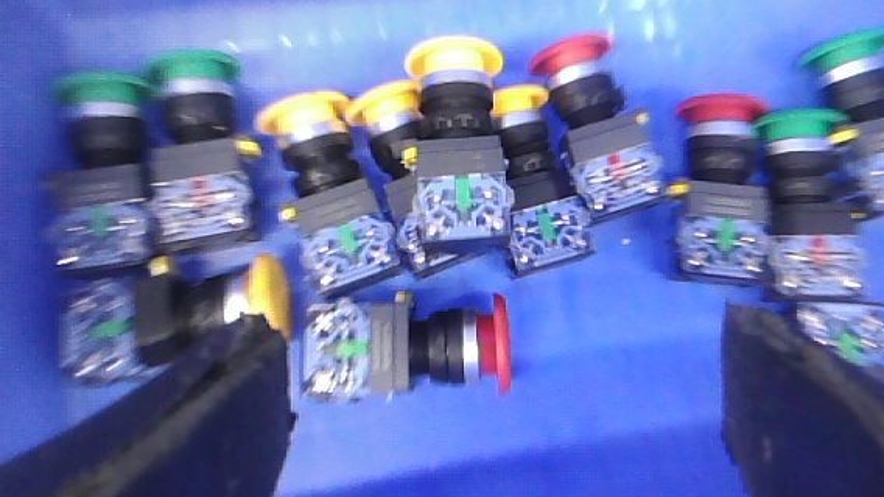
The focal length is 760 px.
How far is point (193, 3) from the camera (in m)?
0.344
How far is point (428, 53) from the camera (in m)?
0.290
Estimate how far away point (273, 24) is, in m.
0.345
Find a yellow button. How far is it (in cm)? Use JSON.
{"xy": [441, 53], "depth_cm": 28.9}
